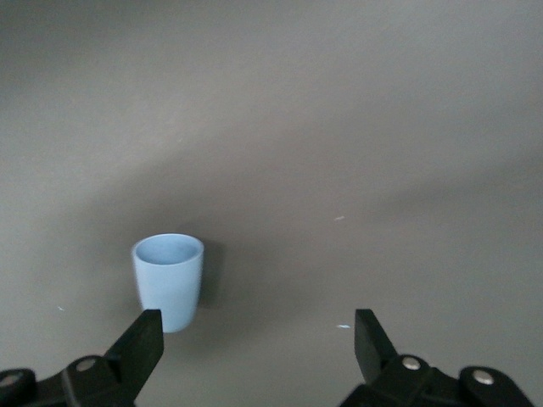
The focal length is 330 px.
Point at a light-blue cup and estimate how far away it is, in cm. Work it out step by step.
Pixel: (180, 280)
Opposite edges: (167, 234), (167, 331)
Apparent span = 331 - 234 = 97 px
Real span ~ 11.3 cm
Distance from the camera = focal length * real span / apparent span = 330 * 11.3 / 97 = 38.4 cm
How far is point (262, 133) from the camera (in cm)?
37.5
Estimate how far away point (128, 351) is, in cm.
11.9
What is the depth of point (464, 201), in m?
0.370
